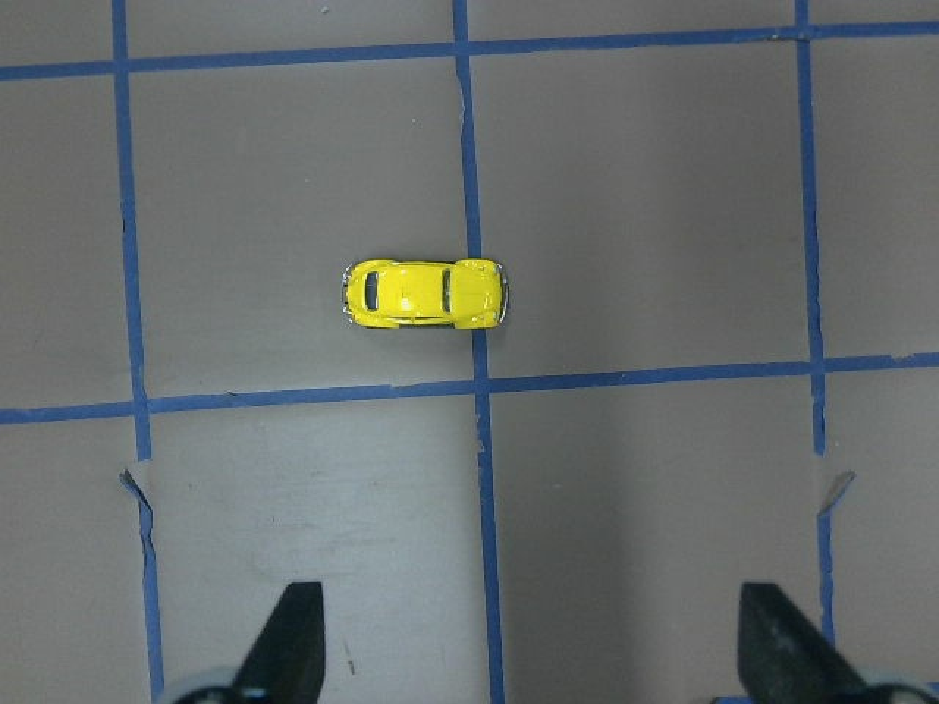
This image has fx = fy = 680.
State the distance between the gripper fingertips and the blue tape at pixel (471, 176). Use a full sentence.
The distance from the fingertips to the blue tape at pixel (471, 176) is 36.7 centimetres.

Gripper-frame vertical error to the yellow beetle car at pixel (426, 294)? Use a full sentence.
For the arm to point straight at the yellow beetle car at pixel (426, 294), its up/down shift in gripper coordinates is 6.6 centimetres up.

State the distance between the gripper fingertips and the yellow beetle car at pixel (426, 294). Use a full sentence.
The distance from the fingertips to the yellow beetle car at pixel (426, 294) is 30.6 centimetres.

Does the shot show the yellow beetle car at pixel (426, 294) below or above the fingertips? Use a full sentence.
The yellow beetle car at pixel (426, 294) appears above the fingertips in the shot.

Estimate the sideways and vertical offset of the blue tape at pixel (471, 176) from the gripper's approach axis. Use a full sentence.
To center the blue tape at pixel (471, 176) on the tool axis, the gripper moves 1.4 centimetres left and 14.8 centimetres up.

